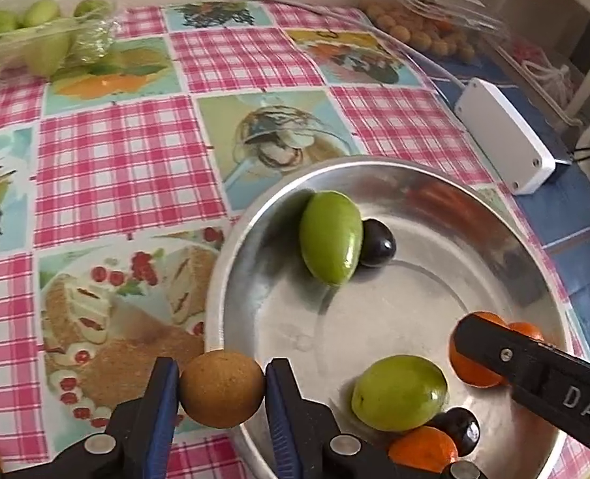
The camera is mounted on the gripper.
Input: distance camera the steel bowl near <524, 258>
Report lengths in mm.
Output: About 248 mm.
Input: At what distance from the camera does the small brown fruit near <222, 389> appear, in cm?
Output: About 10.6 cm.
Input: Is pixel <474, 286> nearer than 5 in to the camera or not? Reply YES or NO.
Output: NO.
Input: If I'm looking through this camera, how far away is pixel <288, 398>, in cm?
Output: About 9.2 cm.
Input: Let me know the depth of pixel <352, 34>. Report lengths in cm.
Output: About 42.9 cm.
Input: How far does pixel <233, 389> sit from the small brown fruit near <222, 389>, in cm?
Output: About 0.3 cm.
